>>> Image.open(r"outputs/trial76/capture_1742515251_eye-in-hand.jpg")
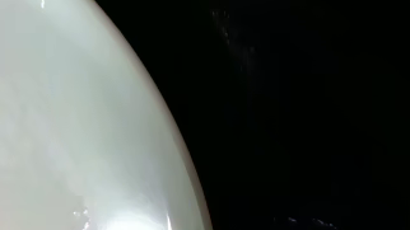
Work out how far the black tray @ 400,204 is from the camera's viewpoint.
Depth: 3.7 inches.
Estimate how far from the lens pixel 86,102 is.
About 4.3 inches.
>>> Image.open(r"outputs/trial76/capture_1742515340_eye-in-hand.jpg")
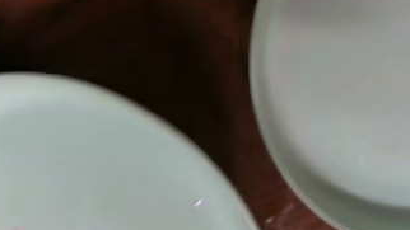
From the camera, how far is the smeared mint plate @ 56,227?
That's 7.7 inches.
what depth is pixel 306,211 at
Roughly 8.1 inches from the viewpoint.
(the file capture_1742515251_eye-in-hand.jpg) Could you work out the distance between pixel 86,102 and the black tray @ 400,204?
About 3.2 inches, straight-line.
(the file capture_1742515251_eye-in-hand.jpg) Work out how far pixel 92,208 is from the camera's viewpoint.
About 4.5 inches from the camera.
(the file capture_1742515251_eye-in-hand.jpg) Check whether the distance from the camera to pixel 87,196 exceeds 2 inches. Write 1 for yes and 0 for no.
1
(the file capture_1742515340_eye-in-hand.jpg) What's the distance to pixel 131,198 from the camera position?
Roughly 7.4 inches.
